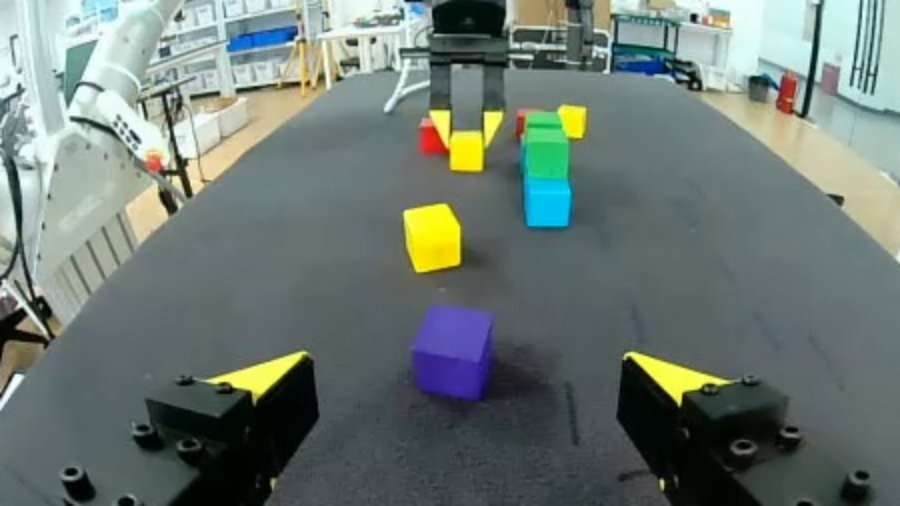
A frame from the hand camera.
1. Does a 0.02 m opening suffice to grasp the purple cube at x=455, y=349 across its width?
Nope.
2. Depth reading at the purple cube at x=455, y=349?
0.169 m.
